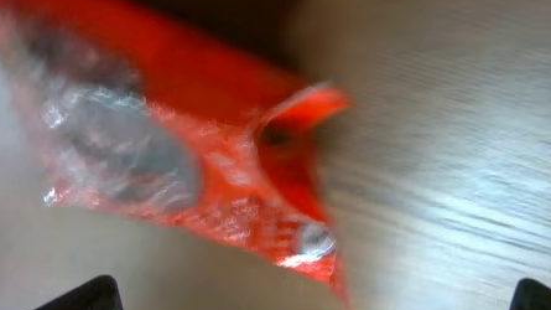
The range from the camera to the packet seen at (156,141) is 0.128 m.
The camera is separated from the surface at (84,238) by 0.270 m.
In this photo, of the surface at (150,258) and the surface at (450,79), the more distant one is the surface at (150,258).
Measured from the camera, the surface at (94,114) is 0.127 m away.
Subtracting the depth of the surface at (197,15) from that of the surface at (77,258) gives 0.149 m.
